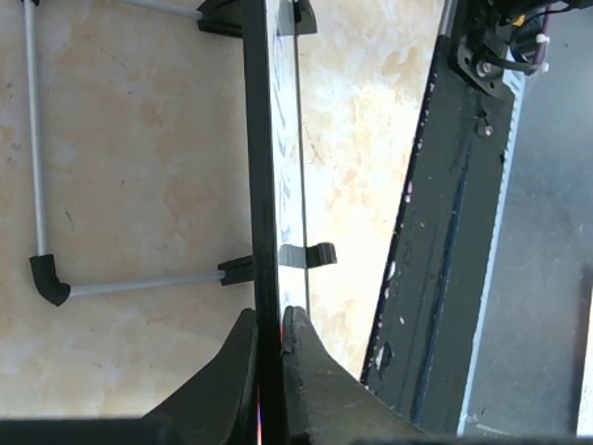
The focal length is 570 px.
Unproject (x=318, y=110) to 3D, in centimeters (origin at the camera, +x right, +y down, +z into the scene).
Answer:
(1.4, -7.5, 38.9)

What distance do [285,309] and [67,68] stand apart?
20.3cm

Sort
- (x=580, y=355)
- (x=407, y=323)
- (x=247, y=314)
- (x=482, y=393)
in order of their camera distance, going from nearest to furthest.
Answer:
(x=247, y=314) < (x=407, y=323) < (x=482, y=393) < (x=580, y=355)

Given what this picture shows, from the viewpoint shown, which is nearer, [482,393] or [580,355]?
[482,393]

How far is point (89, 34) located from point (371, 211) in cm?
22.4

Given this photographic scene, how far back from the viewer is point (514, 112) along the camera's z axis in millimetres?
554

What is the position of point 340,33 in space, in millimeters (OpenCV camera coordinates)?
(30, -133, 407)

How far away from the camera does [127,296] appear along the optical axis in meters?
0.289

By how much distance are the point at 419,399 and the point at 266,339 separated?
1.150ft

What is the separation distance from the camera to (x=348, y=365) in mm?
393

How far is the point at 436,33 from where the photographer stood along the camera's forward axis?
1.586 feet

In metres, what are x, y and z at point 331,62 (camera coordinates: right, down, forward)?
(0.023, -0.110, 0.398)

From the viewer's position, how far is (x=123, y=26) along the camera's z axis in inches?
11.71

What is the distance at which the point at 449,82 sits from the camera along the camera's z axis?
48.9 cm

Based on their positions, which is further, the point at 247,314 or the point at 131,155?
the point at 131,155

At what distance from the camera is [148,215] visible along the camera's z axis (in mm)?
299

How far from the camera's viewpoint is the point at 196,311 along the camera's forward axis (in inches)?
12.36

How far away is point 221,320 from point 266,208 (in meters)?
0.206

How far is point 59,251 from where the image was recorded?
0.878 feet

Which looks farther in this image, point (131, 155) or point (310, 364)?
point (131, 155)

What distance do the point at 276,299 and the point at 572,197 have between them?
0.583 metres

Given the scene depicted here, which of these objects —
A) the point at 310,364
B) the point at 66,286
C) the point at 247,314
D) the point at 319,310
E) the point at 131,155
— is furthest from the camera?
the point at 319,310

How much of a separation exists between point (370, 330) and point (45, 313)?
231 millimetres
